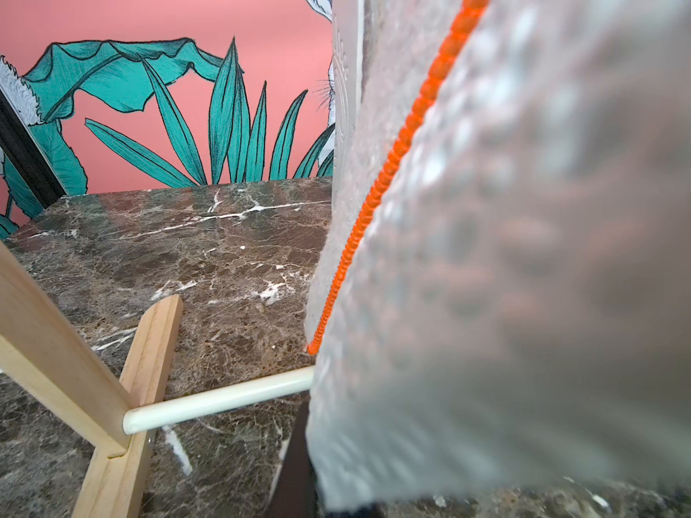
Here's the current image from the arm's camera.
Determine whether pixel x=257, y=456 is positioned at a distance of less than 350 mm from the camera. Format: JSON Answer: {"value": true}
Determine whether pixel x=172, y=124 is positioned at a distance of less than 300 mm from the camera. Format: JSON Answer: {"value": false}
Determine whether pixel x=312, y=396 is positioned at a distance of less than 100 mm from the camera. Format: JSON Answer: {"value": true}
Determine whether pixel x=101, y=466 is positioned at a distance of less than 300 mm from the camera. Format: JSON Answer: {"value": true}
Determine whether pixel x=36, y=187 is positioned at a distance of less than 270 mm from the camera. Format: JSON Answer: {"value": false}
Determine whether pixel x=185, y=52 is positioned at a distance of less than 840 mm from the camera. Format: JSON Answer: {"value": true}
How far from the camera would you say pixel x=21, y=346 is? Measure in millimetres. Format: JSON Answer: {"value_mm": 109}
